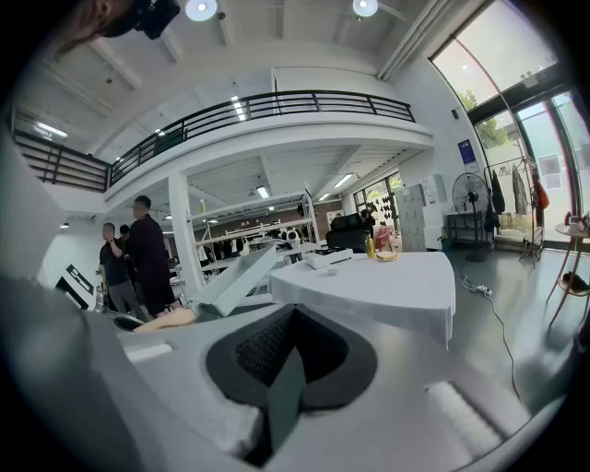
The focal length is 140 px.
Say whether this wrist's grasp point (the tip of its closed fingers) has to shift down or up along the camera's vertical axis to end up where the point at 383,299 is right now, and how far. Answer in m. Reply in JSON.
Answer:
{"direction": "down", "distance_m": 0.185}

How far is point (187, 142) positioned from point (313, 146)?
2.050 metres

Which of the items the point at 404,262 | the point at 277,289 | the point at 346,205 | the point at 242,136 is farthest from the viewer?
the point at 346,205

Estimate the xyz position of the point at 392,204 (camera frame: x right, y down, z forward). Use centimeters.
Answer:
(343.4, -114.1, 432.8)

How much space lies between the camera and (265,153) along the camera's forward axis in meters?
2.016

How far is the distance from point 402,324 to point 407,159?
454.6cm

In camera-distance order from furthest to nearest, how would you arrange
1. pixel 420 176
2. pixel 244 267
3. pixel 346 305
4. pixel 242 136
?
pixel 420 176
pixel 242 136
pixel 346 305
pixel 244 267

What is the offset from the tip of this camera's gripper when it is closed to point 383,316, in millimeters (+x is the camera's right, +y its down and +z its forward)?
(321, 237, 307)

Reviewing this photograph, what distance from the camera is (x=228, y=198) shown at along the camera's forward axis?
4185mm

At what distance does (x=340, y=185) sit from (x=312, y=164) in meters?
1.576

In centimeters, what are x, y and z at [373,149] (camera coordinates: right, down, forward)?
(195.7, -217.0, 290.5)

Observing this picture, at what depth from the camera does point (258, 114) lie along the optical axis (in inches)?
78.96

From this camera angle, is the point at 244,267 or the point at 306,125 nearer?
the point at 244,267

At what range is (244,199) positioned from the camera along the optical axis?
14.077 ft

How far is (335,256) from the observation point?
101.7cm

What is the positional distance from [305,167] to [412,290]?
141.09 inches

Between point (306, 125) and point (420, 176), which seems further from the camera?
point (420, 176)

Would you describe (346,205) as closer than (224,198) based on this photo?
No

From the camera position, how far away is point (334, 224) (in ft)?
5.008

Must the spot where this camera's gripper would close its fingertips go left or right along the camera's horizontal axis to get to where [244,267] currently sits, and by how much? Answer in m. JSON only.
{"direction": "left", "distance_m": 0.148}

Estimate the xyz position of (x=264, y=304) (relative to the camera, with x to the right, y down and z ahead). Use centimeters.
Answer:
(-49.5, 107.4, 203.1)

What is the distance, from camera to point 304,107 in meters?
2.086

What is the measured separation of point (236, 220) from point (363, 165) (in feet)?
15.683

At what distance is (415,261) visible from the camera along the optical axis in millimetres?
664

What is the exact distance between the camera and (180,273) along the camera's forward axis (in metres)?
2.271

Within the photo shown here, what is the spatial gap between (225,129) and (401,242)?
5106mm

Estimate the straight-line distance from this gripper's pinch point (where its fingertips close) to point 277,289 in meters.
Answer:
0.971
